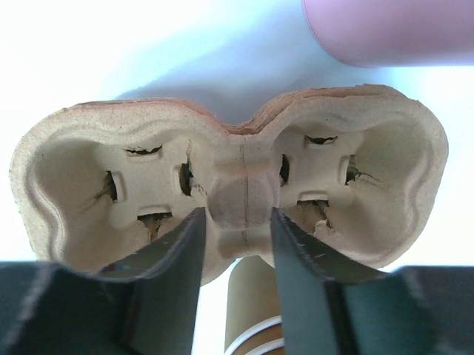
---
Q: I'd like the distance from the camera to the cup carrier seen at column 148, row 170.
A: 18.0 centimetres
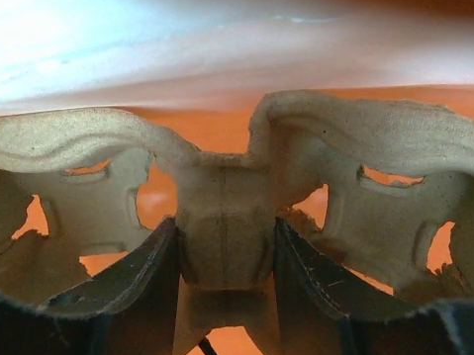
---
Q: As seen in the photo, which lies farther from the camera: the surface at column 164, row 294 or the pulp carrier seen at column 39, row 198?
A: the pulp carrier seen at column 39, row 198
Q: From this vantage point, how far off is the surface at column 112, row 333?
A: 5.8 centimetres
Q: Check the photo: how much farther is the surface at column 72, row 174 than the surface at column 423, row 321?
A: 11.0 centimetres
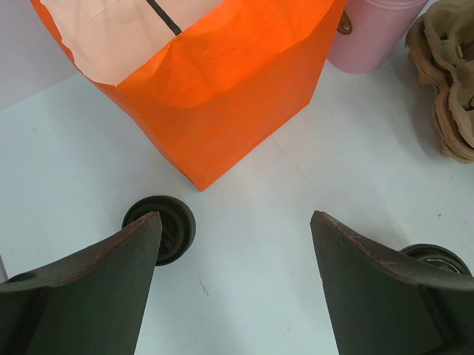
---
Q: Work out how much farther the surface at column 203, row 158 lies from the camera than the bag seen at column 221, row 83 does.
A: 10.2 centimetres
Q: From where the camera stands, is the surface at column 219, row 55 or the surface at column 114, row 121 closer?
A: the surface at column 219, row 55
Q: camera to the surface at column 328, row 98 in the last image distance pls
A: 45.7 centimetres
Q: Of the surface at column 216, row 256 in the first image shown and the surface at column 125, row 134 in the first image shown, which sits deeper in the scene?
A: the surface at column 216, row 256 in the first image shown
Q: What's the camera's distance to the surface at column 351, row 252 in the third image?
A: 9.7 centimetres
